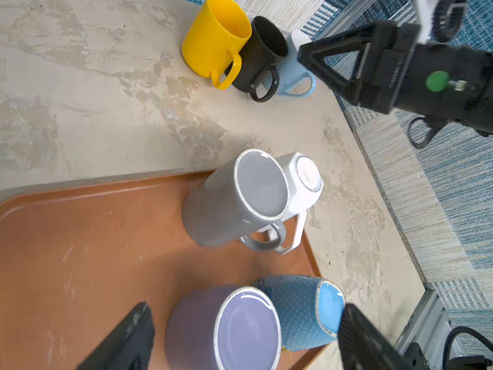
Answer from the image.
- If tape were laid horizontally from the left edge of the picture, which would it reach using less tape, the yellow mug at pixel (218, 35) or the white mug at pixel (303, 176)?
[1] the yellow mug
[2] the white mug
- 1
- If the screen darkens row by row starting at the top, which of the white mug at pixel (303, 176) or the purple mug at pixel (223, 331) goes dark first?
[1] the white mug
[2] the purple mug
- 1
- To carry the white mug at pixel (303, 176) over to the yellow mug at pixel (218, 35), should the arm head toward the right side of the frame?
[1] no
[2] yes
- 1
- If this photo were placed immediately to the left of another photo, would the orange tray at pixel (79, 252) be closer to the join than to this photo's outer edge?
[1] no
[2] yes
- 1
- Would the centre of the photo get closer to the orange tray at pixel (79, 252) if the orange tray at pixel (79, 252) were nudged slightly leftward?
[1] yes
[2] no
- 2
